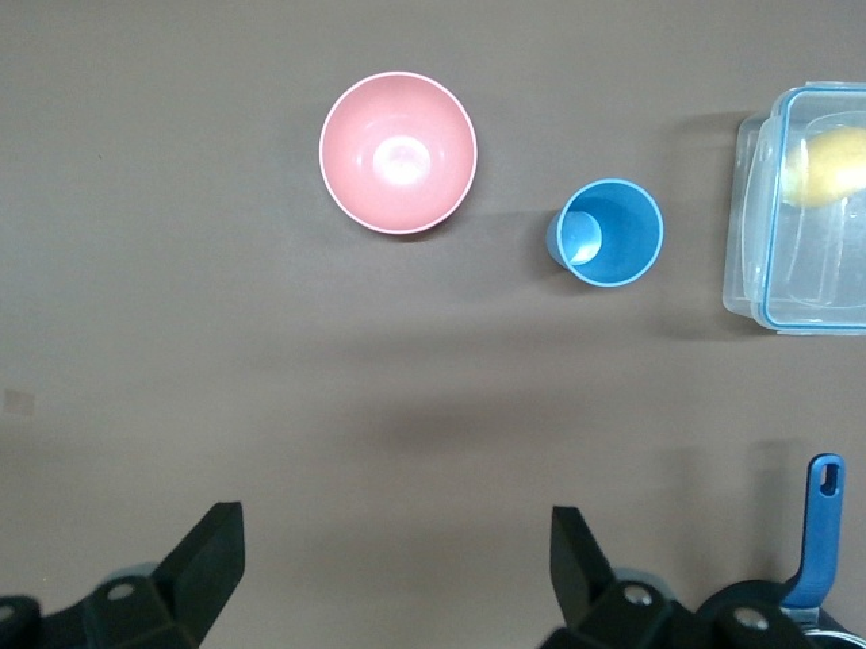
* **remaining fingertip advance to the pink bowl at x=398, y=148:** 34.6 centimeters.
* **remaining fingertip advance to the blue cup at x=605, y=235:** 34.9 centimeters.
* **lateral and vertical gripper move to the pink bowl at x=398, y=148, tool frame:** Left by 2.1 centimeters, up by 18.7 centimeters.
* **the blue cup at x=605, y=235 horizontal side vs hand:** Right.
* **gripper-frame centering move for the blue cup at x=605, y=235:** Right by 17.6 centimeters, up by 10.7 centimeters.
